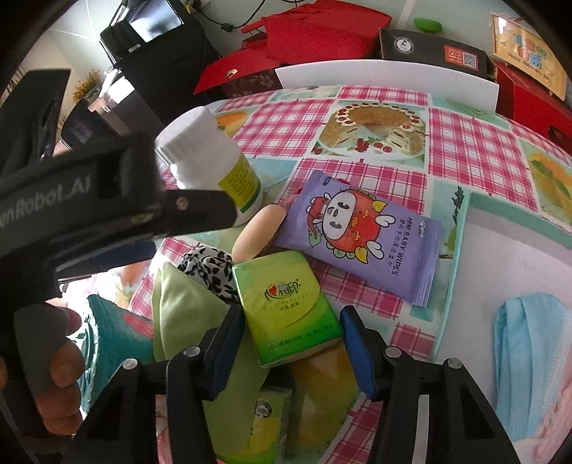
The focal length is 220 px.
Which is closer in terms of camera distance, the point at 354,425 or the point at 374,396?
the point at 374,396

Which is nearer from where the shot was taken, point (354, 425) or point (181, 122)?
point (354, 425)

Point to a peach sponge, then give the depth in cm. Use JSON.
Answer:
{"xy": [257, 232], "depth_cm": 13.2}

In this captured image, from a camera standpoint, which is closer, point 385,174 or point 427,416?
point 427,416

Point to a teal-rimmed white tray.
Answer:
[461, 250]

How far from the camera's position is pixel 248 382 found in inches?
4.08

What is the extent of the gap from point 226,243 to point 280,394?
0.135 m

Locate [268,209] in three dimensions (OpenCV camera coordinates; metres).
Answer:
(-0.014, -0.027, 0.139)

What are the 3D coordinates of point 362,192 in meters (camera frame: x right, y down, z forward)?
(0.047, -0.039, 0.133)

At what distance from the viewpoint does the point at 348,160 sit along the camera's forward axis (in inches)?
7.40

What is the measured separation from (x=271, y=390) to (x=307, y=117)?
11.25 inches

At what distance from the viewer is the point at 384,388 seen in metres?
0.059

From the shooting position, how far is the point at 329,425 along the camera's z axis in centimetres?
10.1

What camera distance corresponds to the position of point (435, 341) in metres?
0.103

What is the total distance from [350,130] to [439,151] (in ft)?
0.321

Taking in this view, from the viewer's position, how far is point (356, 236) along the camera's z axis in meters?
0.127

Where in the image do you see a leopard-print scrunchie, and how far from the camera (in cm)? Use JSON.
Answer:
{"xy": [207, 264], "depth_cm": 14.3}

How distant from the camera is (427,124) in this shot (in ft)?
0.578

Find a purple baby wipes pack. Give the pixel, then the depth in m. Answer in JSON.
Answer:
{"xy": [361, 236], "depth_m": 0.127}

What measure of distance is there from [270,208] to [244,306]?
0.064 meters

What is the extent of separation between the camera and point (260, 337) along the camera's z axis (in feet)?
0.347

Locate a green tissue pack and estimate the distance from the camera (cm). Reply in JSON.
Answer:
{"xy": [286, 303], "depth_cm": 11.7}

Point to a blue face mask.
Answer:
[526,357]
